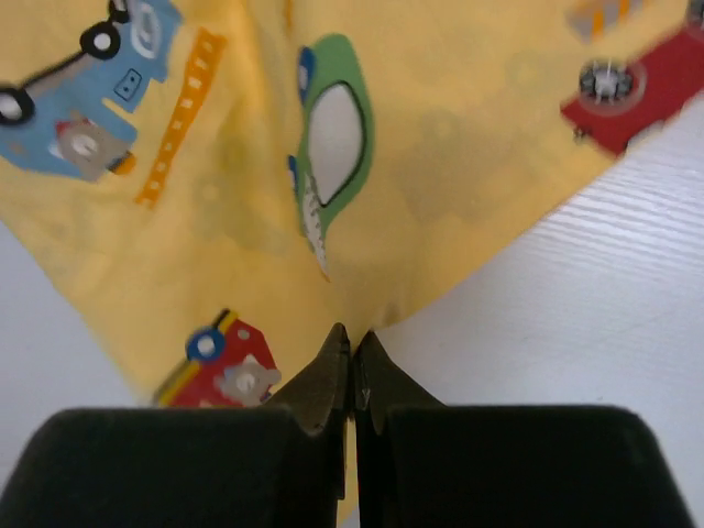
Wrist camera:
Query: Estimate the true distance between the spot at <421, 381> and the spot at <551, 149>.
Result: About 12.6 centimetres apart.
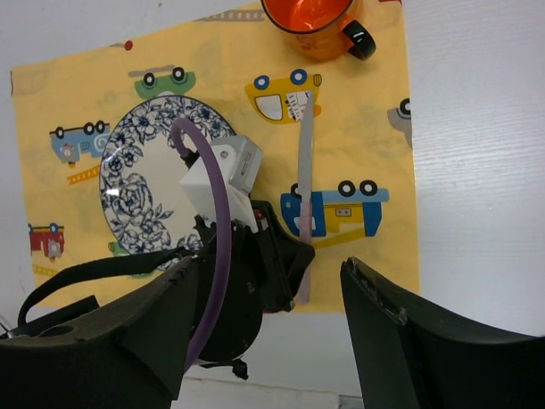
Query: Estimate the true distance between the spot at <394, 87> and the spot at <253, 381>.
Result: About 37.7 centimetres apart.
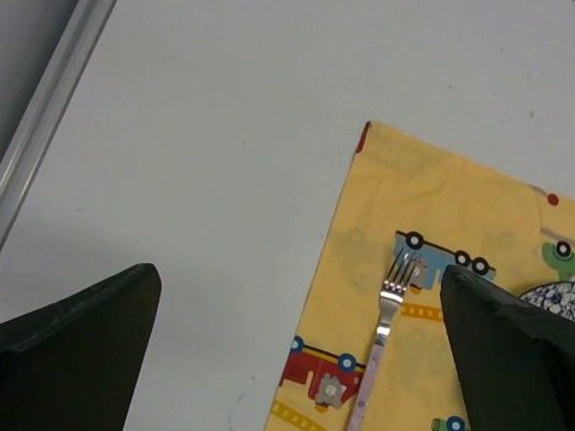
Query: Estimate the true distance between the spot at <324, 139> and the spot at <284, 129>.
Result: About 4.3 centimetres apart.
